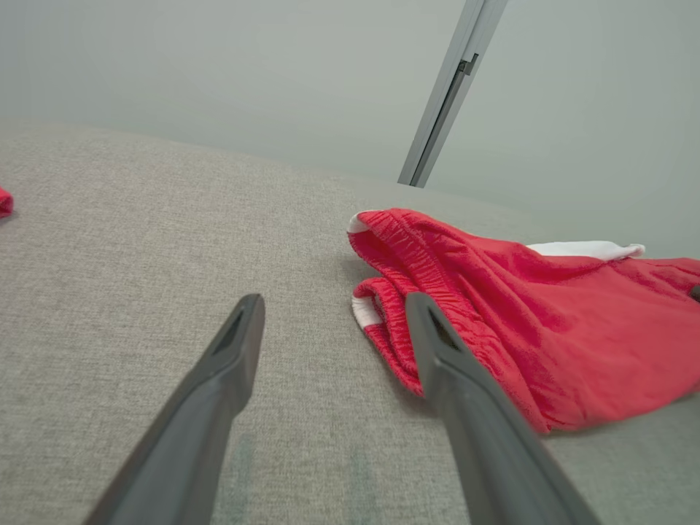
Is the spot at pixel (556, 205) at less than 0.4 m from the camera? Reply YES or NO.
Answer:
NO.
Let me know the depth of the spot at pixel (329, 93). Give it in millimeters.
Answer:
About 616 mm.
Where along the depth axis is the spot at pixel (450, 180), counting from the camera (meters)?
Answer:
About 0.761 m.
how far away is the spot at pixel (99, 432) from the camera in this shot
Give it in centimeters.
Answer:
About 12.7 cm.
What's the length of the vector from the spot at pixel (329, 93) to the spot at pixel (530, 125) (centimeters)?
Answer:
About 39.5 cm.
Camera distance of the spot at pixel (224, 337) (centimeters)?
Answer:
About 8.5 cm.
